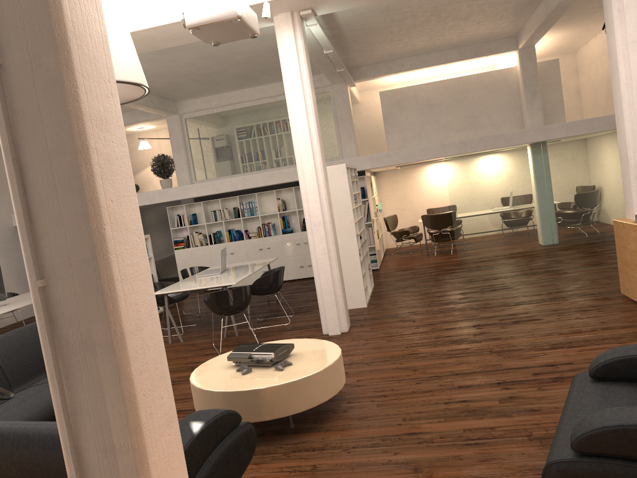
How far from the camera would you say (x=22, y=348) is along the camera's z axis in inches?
270

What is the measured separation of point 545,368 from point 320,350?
2.46 metres

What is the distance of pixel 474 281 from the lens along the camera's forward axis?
36.5ft

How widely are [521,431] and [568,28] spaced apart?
12369 mm

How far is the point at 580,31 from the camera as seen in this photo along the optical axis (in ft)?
47.1

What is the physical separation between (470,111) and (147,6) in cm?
935

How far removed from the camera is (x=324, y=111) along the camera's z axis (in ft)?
48.9

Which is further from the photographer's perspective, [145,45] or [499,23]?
[499,23]

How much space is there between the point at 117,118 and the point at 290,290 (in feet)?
36.0

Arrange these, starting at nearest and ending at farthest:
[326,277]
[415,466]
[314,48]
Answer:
[415,466]
[326,277]
[314,48]

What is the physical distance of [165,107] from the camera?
14.6 metres

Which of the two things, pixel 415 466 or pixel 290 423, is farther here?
pixel 290 423

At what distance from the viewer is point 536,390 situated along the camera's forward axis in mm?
5456

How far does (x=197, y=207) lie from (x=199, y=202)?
0.20 metres

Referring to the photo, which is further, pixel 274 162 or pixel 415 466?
pixel 274 162

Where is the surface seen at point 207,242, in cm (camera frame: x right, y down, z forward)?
(-306, 9, 1519)

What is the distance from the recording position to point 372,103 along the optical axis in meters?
18.4

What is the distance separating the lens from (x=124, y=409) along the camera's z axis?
2402 mm

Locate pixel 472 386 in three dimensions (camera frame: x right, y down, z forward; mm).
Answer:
(1623, 1551, 5816)

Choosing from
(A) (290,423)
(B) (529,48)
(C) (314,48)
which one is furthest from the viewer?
(B) (529,48)

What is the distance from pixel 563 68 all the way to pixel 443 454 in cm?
1607

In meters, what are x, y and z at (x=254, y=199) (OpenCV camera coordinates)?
(-1.77, -1.09, 15.20)

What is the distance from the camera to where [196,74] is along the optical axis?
1257 centimetres
